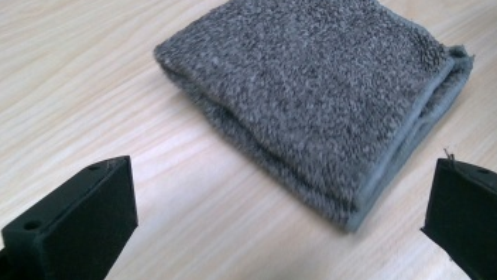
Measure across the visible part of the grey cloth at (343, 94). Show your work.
Actual size ≈ 14.3 cm
Opposite edges: (225, 4), (413, 148)
Size in the image = √((413 - 225)² + (148 - 4)²) = 237 px
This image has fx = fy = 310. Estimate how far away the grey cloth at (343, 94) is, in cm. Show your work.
Depth = focal length · actual size / size in the image = 310 · 14.3 / 237 = 18.7 cm
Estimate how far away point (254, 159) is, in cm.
17.2
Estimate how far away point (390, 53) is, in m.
0.185
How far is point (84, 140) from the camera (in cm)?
17.7
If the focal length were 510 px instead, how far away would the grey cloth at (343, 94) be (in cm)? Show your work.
Depth = focal length · actual size / size in the image = 510 · 14.3 / 237 = 30.8 cm
